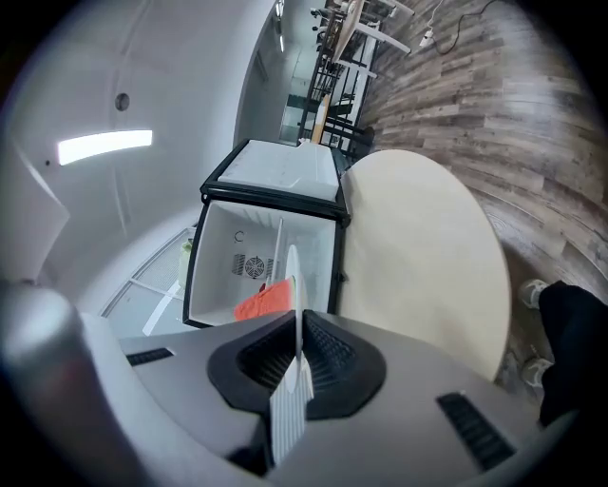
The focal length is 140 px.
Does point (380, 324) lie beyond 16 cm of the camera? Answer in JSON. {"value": true}
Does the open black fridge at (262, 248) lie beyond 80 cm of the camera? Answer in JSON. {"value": false}
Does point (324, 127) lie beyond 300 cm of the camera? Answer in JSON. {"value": false}
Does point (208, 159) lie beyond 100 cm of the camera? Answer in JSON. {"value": true}
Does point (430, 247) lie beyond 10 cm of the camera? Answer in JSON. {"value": true}
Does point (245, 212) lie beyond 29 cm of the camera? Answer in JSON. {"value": true}
